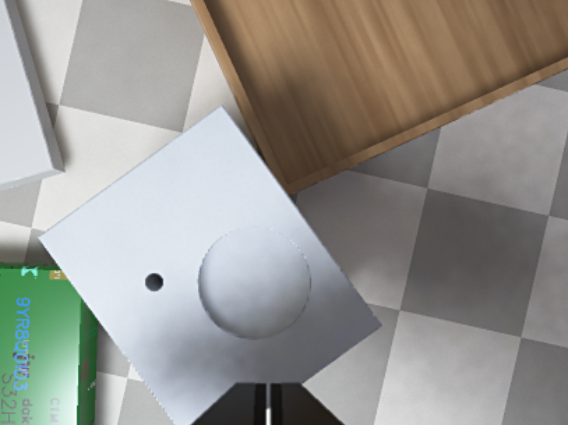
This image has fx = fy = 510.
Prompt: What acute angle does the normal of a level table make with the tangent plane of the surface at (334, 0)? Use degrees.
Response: approximately 90°

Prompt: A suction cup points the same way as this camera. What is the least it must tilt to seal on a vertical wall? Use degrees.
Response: approximately 86°

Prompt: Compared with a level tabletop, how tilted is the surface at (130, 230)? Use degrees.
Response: approximately 0°

